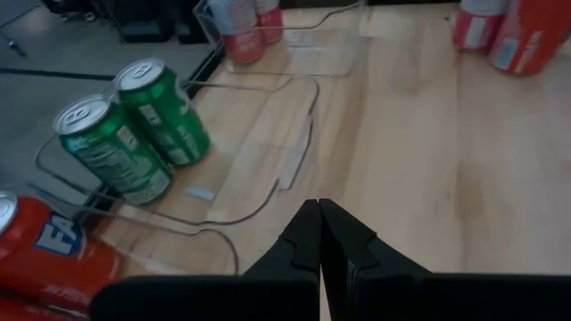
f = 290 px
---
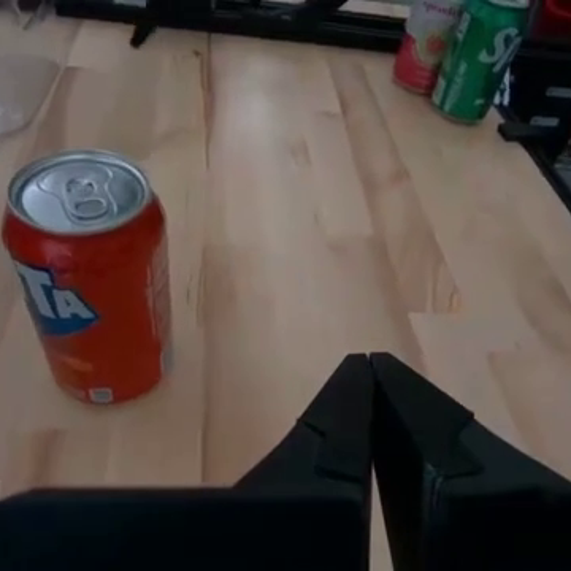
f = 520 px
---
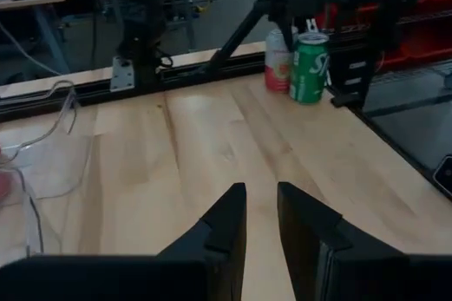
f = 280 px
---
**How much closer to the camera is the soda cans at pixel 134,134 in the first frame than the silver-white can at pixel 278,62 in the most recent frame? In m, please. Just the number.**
0.250

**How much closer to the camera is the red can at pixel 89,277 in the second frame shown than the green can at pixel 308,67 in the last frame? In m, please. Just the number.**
0.297

